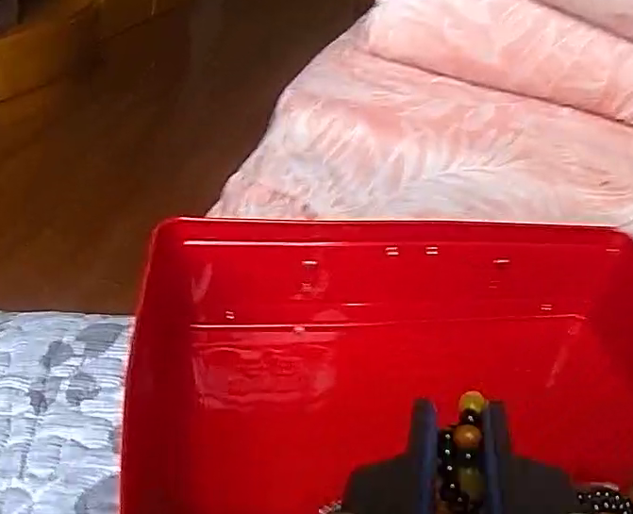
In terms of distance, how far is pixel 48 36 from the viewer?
1.617m

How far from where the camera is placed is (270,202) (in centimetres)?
69.9

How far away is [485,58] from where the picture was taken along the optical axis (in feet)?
2.451

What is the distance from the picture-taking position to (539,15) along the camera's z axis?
70.9 centimetres

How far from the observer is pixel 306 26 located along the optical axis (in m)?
2.538

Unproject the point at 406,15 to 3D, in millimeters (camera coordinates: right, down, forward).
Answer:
(114, -344, 772)

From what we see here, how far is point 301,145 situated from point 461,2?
0.317 metres

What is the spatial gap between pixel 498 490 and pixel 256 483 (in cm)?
16.6

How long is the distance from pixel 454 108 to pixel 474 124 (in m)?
0.038

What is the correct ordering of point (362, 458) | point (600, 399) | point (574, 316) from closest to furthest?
point (362, 458)
point (600, 399)
point (574, 316)

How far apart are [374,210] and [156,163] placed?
0.925 m

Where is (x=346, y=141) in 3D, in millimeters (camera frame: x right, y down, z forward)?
(32, -130, 652)

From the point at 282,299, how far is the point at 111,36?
2.160 metres

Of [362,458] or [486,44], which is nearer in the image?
[362,458]

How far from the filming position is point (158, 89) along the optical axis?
179.1cm

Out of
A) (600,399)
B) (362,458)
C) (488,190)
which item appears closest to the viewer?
(362,458)

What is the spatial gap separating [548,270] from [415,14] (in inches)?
22.88

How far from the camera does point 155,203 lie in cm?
129.0

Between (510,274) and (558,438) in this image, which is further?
(510,274)

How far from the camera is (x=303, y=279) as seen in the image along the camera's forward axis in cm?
28.7

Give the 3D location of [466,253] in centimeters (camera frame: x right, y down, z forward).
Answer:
(7.6, -0.2, 29.0)

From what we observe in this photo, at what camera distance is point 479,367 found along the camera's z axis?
0.953ft
